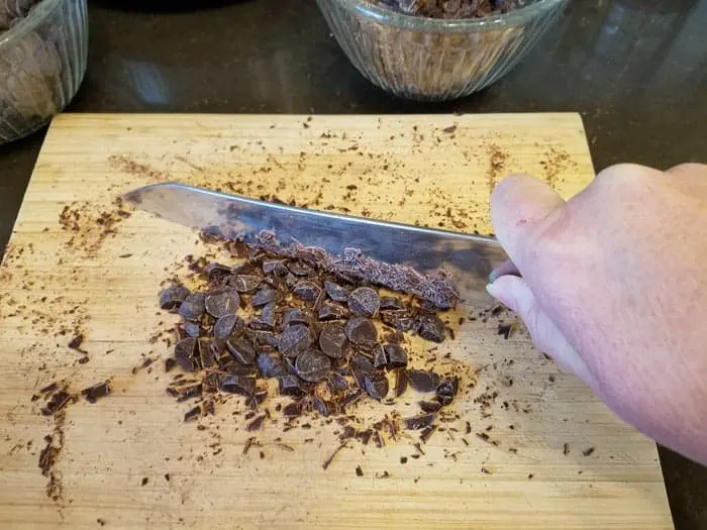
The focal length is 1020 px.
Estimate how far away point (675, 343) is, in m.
0.389
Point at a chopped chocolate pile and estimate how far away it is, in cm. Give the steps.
Position in the image: (300, 341)
Edge pixels: (161, 307), (456, 378)
Apparent size = √((456 − 161)² + (378 − 307)²) = 303 px
True size ≈ 14.9 cm
Depth = focal length × true size / apparent size = 1020 × 14.9 / 303 = 50.2 cm
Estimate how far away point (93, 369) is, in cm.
49.7
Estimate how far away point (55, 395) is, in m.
0.488
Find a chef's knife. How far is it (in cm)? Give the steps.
Position in the image: (331, 234)
Edge pixels: (125, 195), (507, 265)
Apparent size = √((507 − 125)² + (265 − 195)²) = 388 px
True size ≈ 19.7 cm
Depth = focal length × true size / apparent size = 1020 × 19.7 / 388 = 51.8 cm
